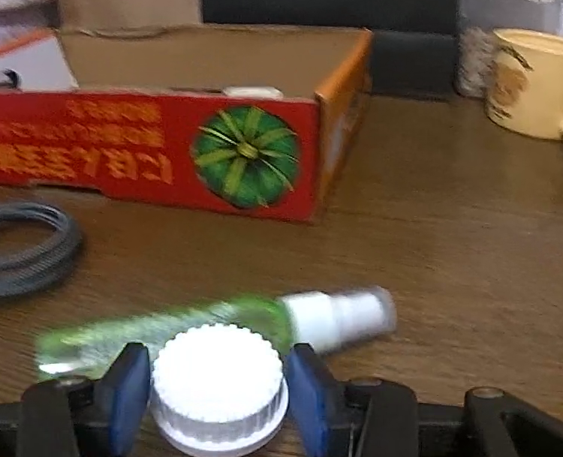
(1) Given 0.18 meters, is the white cap near column 218, row 396 nearer the camera than that?
Solution: Yes
(2) Distance to the surface at column 326, row 1 exceeds distance to the surface at column 440, row 386 by how much, in m?
Solution: ~0.301 meters
(3) What's the camera's distance to the surface at column 170, row 182, in m?
Solution: ~0.314 meters
